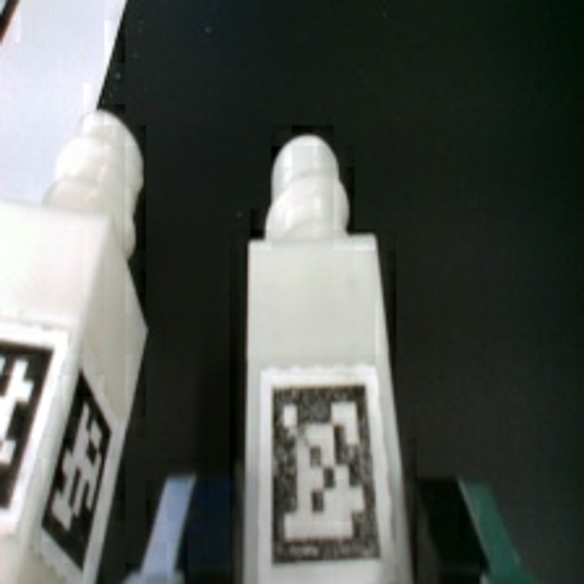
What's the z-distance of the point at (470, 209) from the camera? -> Close to 0.140 m.
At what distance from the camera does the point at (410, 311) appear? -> Depth: 0.125 m.
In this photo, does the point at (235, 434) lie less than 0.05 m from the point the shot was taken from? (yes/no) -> no
